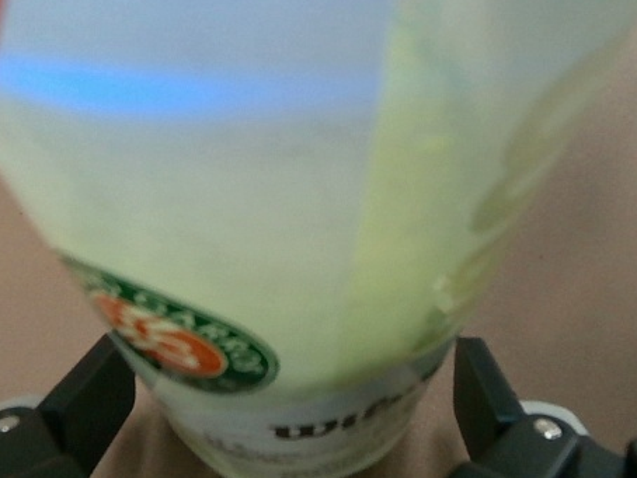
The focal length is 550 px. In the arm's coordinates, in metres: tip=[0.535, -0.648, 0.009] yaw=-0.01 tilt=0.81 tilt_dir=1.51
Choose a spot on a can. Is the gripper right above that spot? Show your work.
Can: pixel (298, 174)
Spot straight below the gripper: (295, 371)
Offset right in the picture ≈ 0.001 m
Offset up in the picture ≈ -0.016 m (measured in the arm's xy plane; from this camera angle, the point appears above the landing spot)
Picture right, in the arm's axes = (cos(yaw), sin(yaw)) = (cos(-0.01), sin(-0.01)) = (1.000, -0.010)
Picture up, in the arm's axes = (-sin(yaw), cos(yaw)) = (0.010, 1.000)
Move = offset right × picture right + offset up × picture up = 0.001 × (1.000, -0.010) + (-0.016) × (0.010, 1.000) = (0.001, -0.016) m
Target = tip + move = (0.535, -0.648) + (0.001, -0.016) = (0.536, -0.664) m
Distance to move = √(0.001² + (-0.016)²) = 0.016 m
Lined up (within 0.02 m)? 0.016 < 0.02, so yes
